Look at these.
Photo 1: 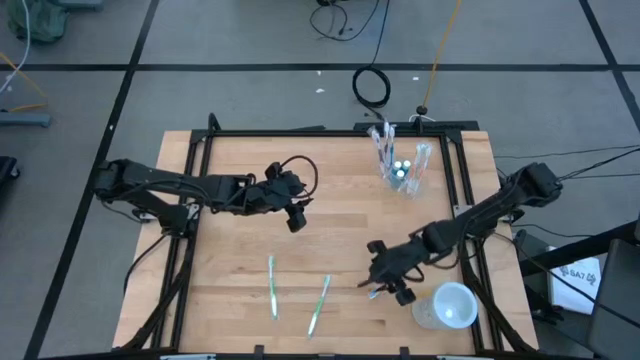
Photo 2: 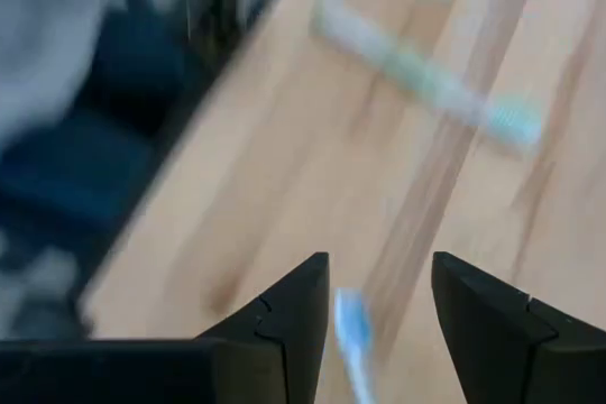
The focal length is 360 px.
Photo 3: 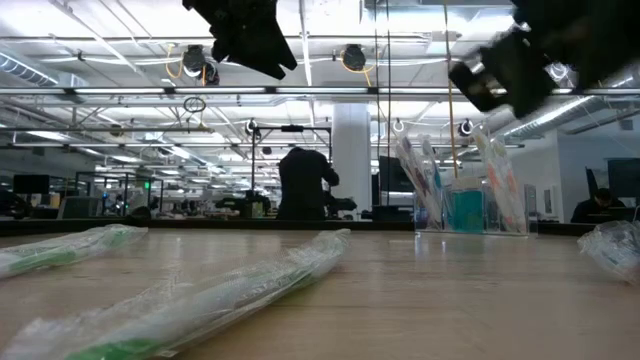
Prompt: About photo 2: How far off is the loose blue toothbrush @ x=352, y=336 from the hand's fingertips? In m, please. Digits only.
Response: 0.102

